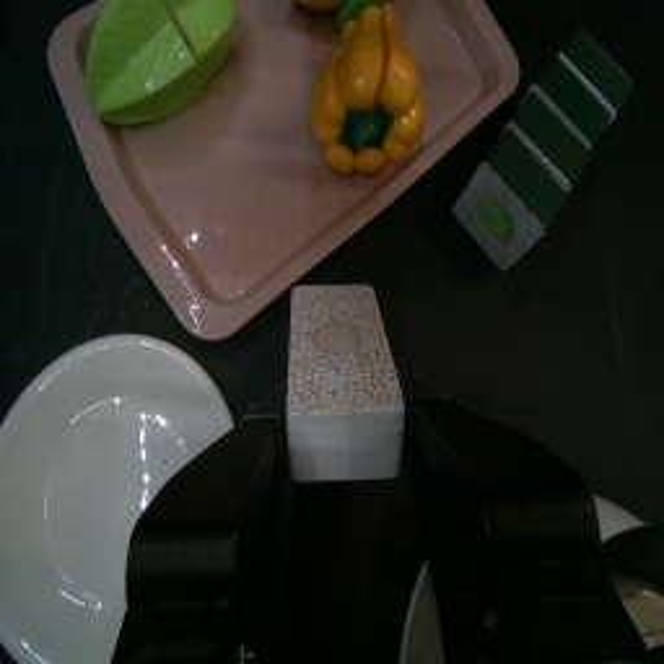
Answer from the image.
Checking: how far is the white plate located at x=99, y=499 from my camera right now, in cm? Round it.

~15 cm

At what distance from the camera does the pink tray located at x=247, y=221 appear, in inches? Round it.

~7 in

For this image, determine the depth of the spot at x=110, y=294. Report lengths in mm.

~177 mm

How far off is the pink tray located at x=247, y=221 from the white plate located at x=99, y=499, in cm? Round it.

~11 cm

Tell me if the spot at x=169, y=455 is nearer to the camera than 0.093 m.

no

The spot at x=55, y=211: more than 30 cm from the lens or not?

no

